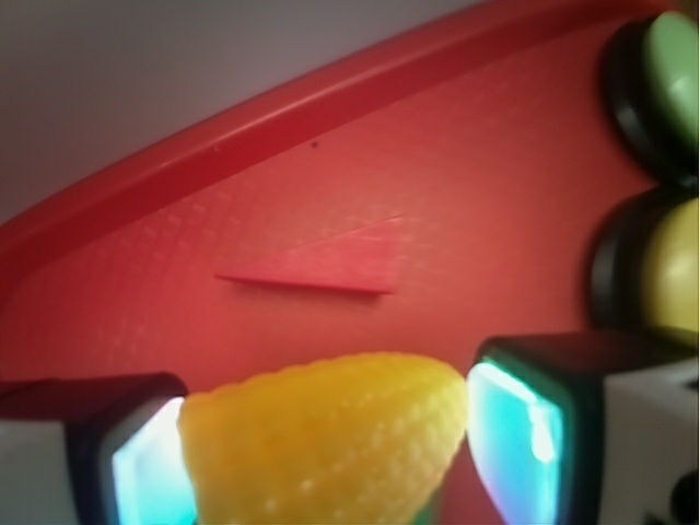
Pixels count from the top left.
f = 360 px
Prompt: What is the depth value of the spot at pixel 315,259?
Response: 12.0 centimeters

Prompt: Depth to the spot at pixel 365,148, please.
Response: 15.2 centimeters

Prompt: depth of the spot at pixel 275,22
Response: 14.4 centimeters

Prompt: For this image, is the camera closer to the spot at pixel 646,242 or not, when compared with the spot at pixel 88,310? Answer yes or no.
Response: Yes

